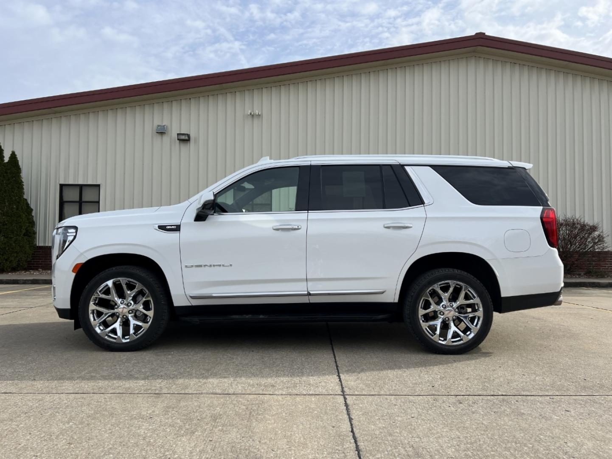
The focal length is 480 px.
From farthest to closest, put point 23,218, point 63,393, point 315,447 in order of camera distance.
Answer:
point 23,218, point 63,393, point 315,447

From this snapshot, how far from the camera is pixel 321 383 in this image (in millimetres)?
3773

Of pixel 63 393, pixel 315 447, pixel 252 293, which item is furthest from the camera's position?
pixel 252 293

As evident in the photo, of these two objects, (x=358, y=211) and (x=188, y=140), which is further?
(x=188, y=140)

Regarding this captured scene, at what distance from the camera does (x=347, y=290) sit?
15.1 ft

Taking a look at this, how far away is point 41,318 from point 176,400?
4345 mm

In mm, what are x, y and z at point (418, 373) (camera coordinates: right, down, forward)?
(956, 1223, 4070)

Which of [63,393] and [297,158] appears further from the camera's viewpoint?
[297,158]

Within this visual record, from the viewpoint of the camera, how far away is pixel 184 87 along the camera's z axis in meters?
13.6

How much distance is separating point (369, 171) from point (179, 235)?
200 centimetres

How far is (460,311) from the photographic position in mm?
4637

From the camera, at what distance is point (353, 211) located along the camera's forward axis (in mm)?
4715

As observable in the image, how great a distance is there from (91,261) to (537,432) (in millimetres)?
4067

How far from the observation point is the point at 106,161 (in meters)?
14.1

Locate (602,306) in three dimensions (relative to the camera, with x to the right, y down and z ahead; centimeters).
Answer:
(501, 130, 809)

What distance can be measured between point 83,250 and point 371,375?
297cm

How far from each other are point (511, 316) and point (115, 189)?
11.4 metres

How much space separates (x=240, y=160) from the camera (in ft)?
46.0

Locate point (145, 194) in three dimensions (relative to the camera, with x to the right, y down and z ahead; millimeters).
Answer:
(-4706, -1038, 14008)

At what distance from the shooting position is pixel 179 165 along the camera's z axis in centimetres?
1401

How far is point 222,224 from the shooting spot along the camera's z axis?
4668 millimetres

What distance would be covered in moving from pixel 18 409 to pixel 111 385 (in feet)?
2.18

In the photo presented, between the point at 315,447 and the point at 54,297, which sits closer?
the point at 315,447
